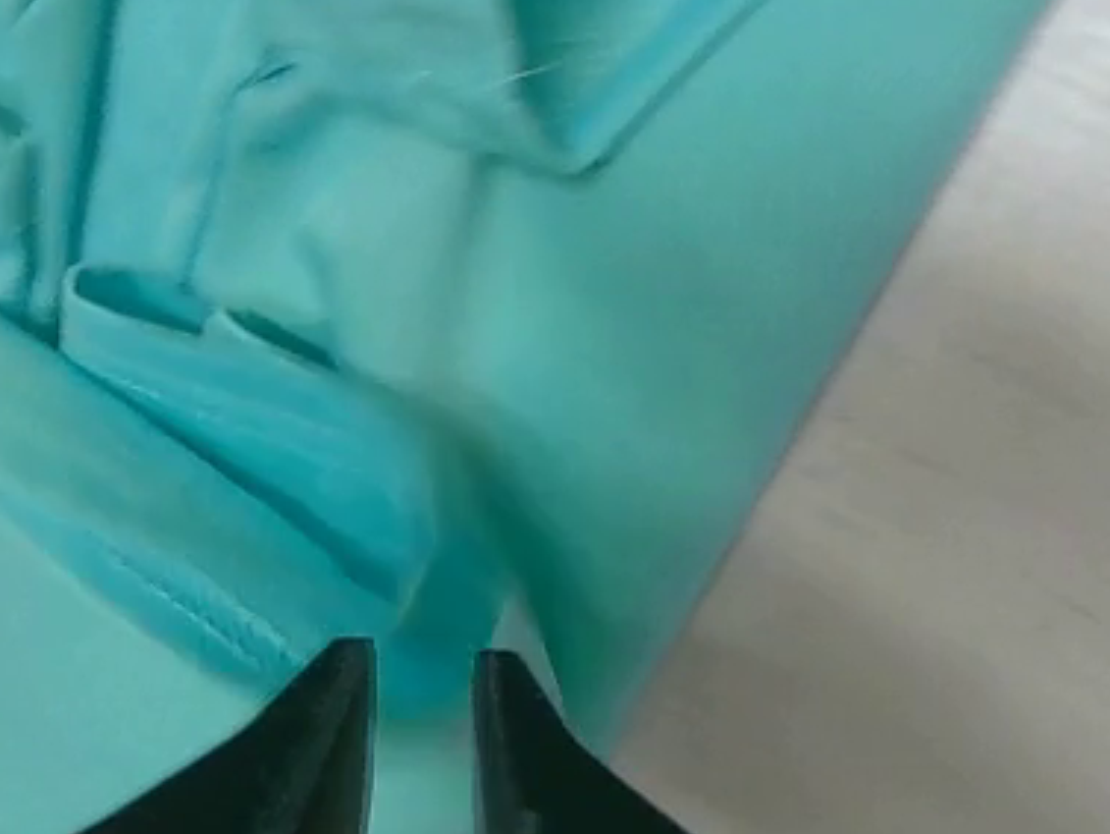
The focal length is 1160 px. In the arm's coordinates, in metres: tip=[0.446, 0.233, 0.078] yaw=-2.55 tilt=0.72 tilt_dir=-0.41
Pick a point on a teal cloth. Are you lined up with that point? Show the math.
Teal cloth: pixel (210, 249)
Spot straight below the gripper: (577, 555)
Error right in the image ≈ -0.072 m
Error up in the image ≈ 0.049 m
Image right, in the arm's axes = (cos(yaw), sin(yaw)) = (cos(-2.55), sin(-2.55)) = (-0.830, -0.558)
Image up, in the arm's axes = (-sin(yaw), cos(yaw)) = (0.558, -0.830)
Move = error right · image right + error up · image up = -0.072 · (-0.830, -0.558) + 0.049 · (0.558, -0.830) = (0.087, 0.000) m
Goal = tip + move = (0.446, 0.233) + (0.087, 0.000) = (0.533, 0.233) m
Distance to move = √(0.087² + 0.000²) = 0.087 m
Lined up (within 0.02 m)? 0.087 ≥ 0.02, so no
